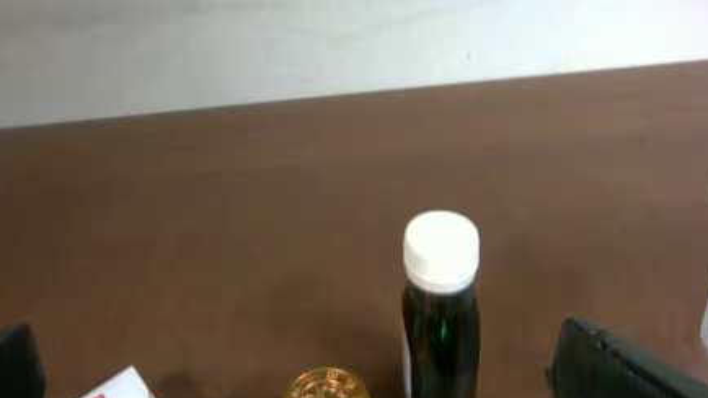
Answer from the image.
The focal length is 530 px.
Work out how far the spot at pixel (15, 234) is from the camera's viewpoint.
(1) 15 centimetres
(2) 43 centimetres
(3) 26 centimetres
2
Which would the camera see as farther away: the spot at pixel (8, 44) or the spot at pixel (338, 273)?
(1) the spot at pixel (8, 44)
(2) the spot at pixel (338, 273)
1
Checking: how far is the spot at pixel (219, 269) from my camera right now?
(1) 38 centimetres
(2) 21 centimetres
1
